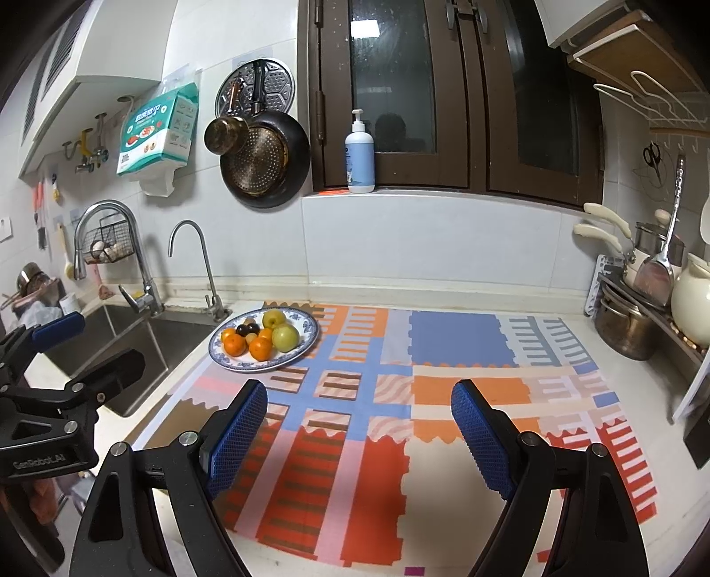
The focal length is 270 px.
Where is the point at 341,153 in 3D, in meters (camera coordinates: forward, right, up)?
(0.558, -0.040, 0.348)

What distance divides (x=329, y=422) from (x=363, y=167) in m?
0.47

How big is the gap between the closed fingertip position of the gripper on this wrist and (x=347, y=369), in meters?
0.30

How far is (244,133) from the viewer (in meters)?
0.45

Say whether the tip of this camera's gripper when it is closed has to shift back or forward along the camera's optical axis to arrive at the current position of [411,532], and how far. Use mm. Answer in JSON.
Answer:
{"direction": "forward", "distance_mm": 63}

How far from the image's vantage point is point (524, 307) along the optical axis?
560mm

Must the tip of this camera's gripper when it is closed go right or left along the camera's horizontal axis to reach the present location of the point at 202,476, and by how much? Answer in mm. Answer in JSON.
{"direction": "left", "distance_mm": 47}

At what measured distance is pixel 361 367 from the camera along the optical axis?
1.405 feet

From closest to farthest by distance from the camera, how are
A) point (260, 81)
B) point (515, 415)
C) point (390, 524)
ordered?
point (390, 524) < point (515, 415) < point (260, 81)

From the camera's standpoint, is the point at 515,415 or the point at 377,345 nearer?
the point at 515,415

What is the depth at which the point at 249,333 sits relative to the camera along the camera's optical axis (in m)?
0.48

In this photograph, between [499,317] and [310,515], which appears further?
[499,317]

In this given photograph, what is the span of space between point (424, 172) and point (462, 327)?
34.7cm

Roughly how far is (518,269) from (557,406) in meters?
0.34

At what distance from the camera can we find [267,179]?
1.656 feet

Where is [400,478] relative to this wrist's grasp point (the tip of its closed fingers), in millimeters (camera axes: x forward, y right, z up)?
(122, 44, -151)

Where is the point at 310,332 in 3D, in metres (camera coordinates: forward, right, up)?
(0.506, -0.091, -0.051)

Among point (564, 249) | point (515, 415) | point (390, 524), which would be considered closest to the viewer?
point (390, 524)

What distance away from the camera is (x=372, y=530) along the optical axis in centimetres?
19.7

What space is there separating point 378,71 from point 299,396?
689mm

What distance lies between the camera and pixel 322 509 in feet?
0.72

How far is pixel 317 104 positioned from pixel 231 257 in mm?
436

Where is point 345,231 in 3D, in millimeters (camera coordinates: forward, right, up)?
(575, -31, 159)

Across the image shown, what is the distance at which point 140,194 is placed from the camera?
601 mm

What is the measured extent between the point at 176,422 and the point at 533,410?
517 millimetres

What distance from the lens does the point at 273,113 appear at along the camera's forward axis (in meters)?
0.45

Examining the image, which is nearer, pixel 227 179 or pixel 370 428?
pixel 370 428
